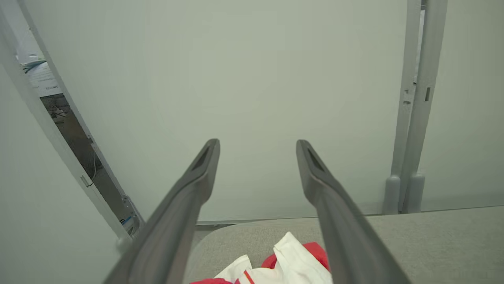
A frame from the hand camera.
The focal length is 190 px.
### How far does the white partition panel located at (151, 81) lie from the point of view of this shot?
54.8 cm

